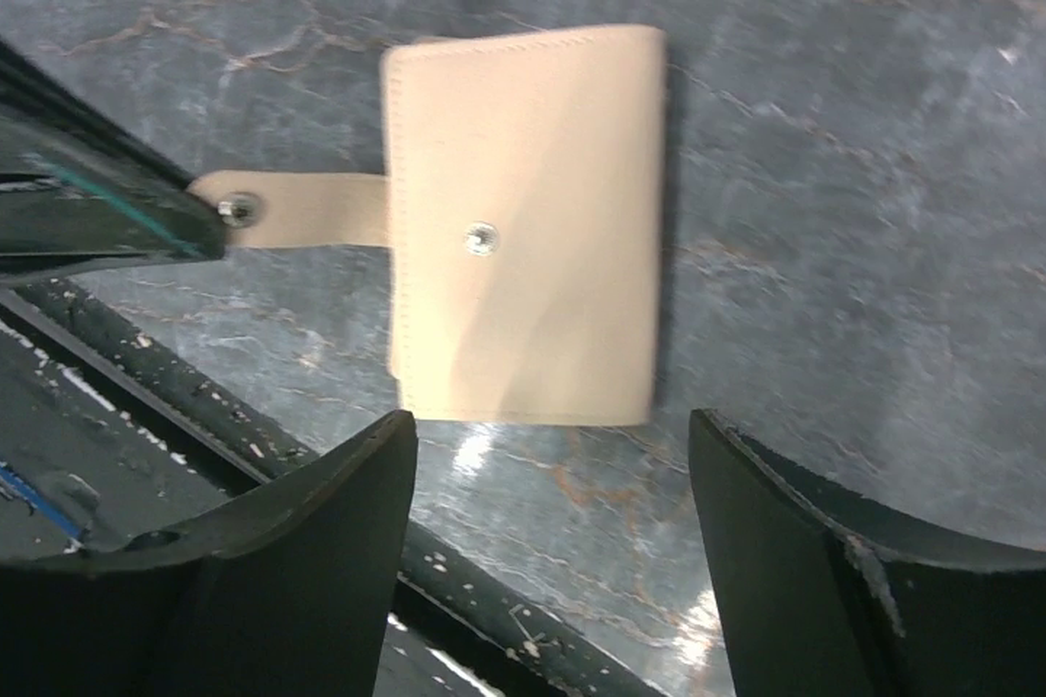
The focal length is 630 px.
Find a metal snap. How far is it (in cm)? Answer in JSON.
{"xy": [481, 233], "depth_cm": 17.4}
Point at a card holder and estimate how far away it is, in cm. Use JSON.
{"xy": [523, 112], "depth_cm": 16.6}
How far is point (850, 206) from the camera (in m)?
0.161
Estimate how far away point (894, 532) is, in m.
0.075
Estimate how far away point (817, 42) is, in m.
0.161
